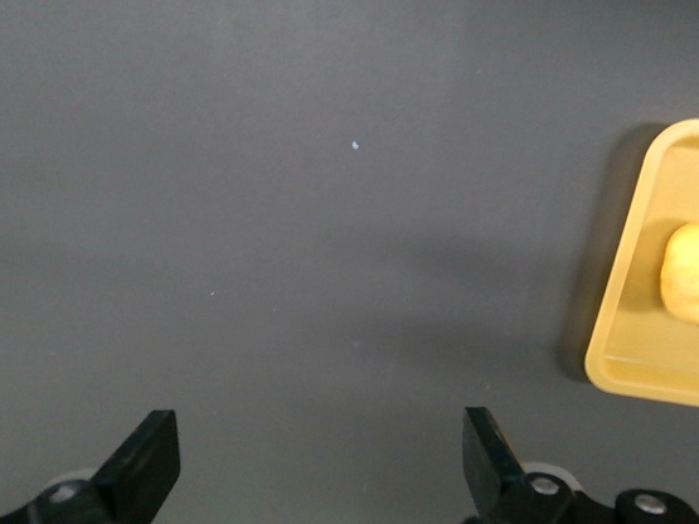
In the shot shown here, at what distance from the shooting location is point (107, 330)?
0.542m

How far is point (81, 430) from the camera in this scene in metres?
0.584

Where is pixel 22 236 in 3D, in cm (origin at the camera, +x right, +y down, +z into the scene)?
(-34.9, -2.8, 51.8)

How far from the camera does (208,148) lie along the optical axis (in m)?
0.474

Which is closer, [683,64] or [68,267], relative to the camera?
[683,64]

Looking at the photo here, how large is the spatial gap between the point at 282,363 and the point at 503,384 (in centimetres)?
23.8

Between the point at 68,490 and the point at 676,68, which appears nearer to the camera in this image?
the point at 68,490

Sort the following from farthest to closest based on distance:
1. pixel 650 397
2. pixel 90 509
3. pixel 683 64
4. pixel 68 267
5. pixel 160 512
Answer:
pixel 160 512 > pixel 68 267 > pixel 650 397 > pixel 683 64 > pixel 90 509

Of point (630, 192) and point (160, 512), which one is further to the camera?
point (160, 512)

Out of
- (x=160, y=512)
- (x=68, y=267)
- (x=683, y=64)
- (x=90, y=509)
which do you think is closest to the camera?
(x=90, y=509)

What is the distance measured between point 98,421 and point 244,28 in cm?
47.0

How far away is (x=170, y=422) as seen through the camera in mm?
147

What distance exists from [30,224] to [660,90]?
0.629 metres

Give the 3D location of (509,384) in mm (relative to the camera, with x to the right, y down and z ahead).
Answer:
(171, 131, 520)

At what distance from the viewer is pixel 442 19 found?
42.4 cm

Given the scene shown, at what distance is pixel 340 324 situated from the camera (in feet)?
1.694

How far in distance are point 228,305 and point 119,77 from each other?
0.812 ft

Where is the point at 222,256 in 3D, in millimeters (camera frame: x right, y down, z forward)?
(-131, -6, 506)

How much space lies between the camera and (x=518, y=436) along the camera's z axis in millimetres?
537

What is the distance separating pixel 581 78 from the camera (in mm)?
428

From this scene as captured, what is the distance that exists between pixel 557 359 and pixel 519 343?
44mm

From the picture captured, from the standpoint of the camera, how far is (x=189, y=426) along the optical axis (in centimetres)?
57.0

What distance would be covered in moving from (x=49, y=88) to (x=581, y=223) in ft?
1.739
